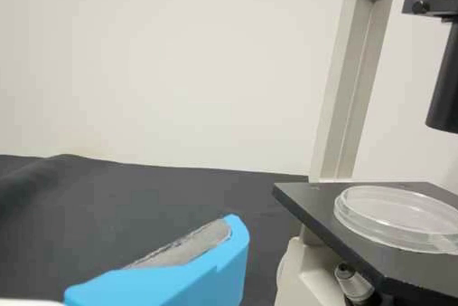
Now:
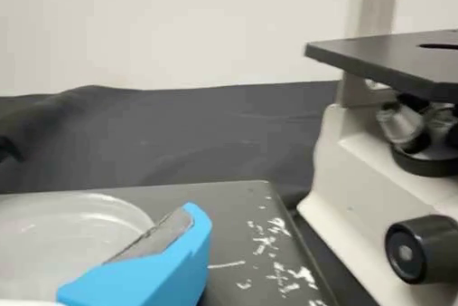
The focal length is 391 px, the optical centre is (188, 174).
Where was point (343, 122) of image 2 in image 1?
[304, 257]
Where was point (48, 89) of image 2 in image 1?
[21, 151]
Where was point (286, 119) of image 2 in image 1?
[253, 215]
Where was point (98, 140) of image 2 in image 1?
[66, 221]
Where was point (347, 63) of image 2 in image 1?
[308, 221]
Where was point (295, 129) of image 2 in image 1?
[260, 228]
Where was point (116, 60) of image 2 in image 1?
[95, 132]
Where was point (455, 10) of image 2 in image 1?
[409, 128]
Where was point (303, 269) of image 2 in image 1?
out of view
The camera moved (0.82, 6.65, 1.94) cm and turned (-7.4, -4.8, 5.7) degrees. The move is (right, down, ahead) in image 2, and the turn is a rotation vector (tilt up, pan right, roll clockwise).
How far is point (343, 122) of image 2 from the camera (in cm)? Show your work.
Same point in image 1: (304, 257)
Lens distortion: small
With the camera's turn undone = (304, 257) rotated by (7.4, 4.8, -5.7) degrees = (344, 193)
Parallax in y = 193 - 122 = 71 px
Pixels from centre = 193 - 174 = 19 px
Depth = (focal length · move down - pixels from centre · move ahead) / parallax = (391 · 6.65 - 19 · 1.94) / 71 = (2600.15 - 36.86) / 71 = 2563.29 / 71 = 36.1 cm
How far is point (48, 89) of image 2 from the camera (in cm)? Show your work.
Same point in image 1: (21, 151)
Lens distortion: small
With the camera's turn undone = (21, 151) rotated by (7.4, 4.8, -5.7) degrees = (53, 116)
Parallax in y = 116 - 89 = 27 px
Pixels from centre = 116 - 174 = -58 px
Depth = (focal length · move down - pixels from centre · move ahead) / parallax = (391 · 6.65 - (-58) · 1.94) / 27 = (2600.15 - (-112.52)) / 27 = 2712.67 / 27 = 100.5 cm
